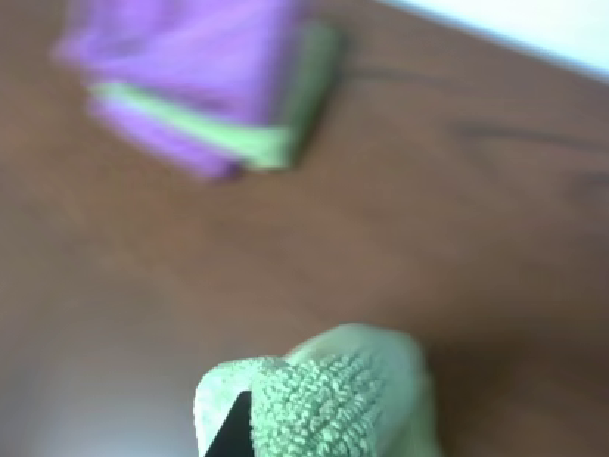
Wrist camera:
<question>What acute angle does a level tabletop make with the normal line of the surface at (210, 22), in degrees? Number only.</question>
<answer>71</answer>
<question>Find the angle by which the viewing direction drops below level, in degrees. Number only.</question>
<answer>62</answer>
